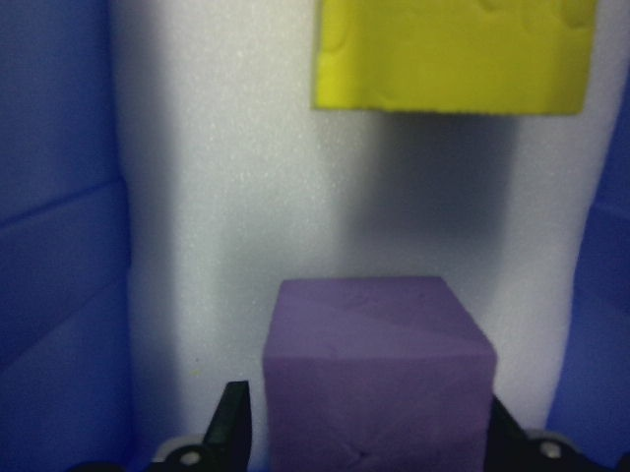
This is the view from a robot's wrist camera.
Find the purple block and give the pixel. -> (379, 378)
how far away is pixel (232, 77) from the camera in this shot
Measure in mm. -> It's 161 mm away.
